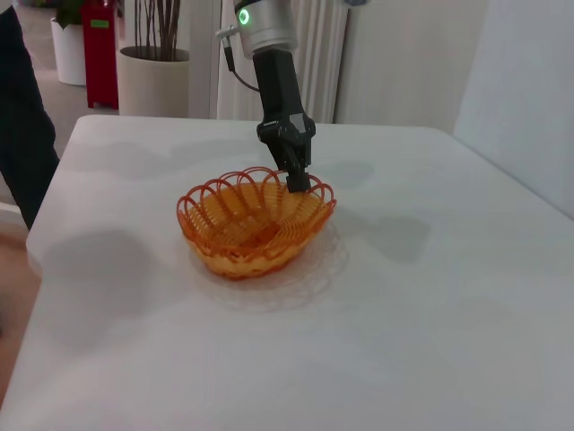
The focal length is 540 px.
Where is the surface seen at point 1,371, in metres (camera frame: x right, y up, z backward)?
(-0.682, -0.362, -1.283)

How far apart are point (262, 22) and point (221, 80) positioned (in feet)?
4.48

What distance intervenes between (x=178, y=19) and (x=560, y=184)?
1.95m

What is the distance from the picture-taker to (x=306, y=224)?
0.51 m

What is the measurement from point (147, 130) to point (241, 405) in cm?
54.0

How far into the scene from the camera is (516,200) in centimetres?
69.1

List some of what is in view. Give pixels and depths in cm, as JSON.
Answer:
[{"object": "basket", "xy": [255, 219], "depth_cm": 54.4}, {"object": "plant pot", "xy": [152, 81], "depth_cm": 218.2}]

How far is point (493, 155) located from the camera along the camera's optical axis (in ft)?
2.68

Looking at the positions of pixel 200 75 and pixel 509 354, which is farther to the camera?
pixel 200 75

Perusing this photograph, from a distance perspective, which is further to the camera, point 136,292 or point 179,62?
point 179,62

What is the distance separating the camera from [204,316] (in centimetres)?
41.4

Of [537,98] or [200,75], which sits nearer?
[537,98]

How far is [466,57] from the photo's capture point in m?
1.10

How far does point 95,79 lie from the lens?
10.116ft

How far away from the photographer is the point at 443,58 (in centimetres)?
119.5

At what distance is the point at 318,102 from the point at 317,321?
152.8cm

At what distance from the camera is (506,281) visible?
1.664ft

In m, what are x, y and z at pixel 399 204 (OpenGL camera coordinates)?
(0.126, 0.014, -0.641)
